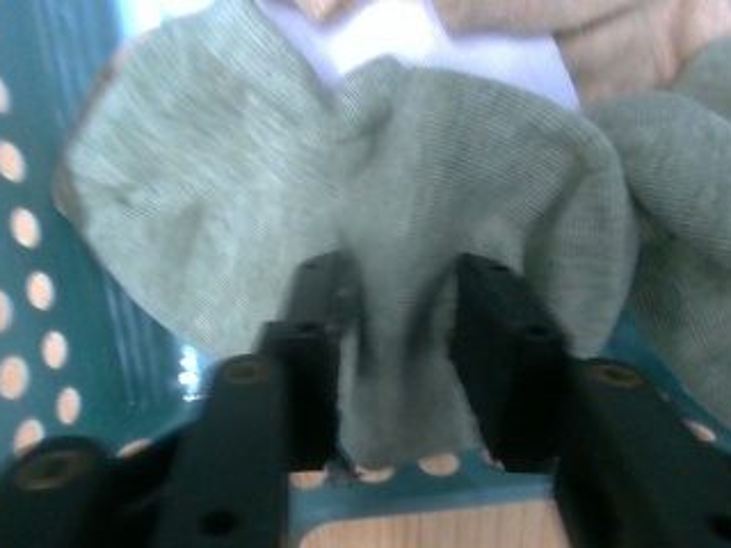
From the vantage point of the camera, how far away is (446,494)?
106mm

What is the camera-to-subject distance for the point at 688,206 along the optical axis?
0.094m

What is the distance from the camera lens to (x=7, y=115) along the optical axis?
0.351 feet

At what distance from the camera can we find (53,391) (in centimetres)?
11.5

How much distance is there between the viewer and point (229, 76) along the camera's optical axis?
0.106 metres

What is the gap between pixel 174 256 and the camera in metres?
0.119

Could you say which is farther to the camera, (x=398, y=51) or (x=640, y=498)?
(x=398, y=51)

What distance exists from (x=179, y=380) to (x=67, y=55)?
0.297 feet

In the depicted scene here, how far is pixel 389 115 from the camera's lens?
0.090m

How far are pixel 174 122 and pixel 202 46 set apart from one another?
0.017 metres

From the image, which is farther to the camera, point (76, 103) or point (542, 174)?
point (76, 103)

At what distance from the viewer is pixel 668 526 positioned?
4.5 centimetres

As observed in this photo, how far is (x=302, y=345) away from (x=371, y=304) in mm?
21

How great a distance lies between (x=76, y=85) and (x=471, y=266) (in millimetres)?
108

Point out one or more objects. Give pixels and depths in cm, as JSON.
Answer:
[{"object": "green sock", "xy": [245, 172], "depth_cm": 11.3}]

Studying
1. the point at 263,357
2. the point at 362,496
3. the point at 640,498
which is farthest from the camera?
the point at 362,496

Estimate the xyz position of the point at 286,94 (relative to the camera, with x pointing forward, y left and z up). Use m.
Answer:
(0.106, 0.017, 0.039)

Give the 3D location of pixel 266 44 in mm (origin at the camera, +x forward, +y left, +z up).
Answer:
(104, 21, 49)
